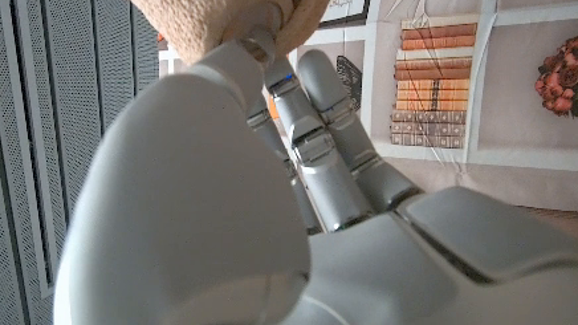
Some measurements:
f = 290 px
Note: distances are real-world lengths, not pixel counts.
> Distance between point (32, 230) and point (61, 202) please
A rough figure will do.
around 14 centimetres
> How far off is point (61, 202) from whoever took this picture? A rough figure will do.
around 118 centimetres
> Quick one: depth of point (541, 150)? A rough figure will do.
around 46 centimetres
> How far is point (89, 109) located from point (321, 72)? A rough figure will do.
around 145 centimetres
